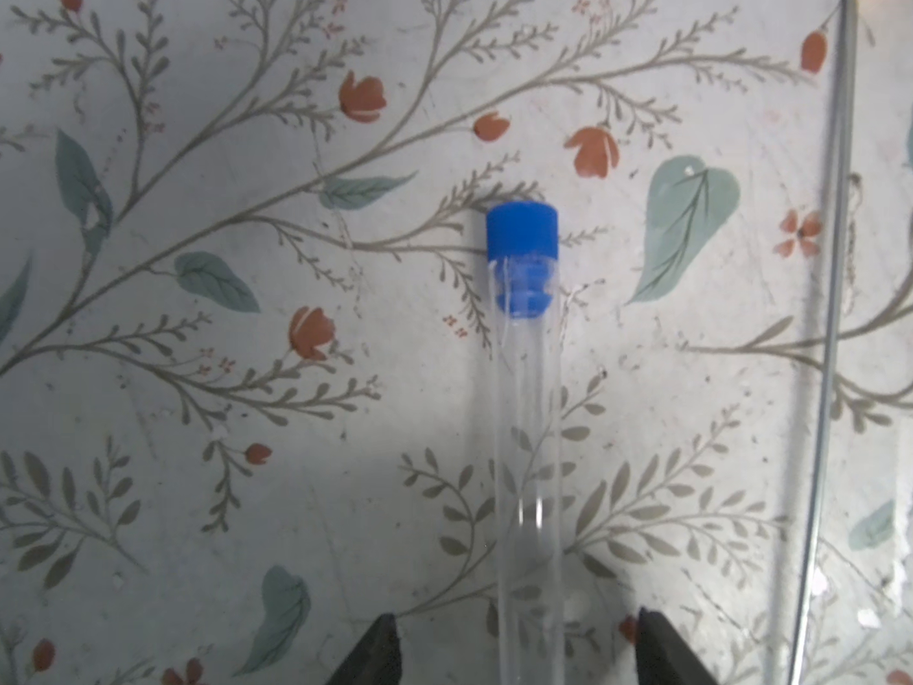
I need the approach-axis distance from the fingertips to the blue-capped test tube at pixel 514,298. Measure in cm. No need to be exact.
Approx. 3 cm
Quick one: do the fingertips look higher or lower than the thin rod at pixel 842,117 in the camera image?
Lower
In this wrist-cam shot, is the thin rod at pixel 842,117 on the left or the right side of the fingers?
Right
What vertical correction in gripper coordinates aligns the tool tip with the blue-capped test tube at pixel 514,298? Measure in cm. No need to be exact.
Up by 6 cm
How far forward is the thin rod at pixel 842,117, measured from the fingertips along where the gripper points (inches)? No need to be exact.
Approx. 2 in
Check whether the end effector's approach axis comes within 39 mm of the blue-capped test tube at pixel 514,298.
No
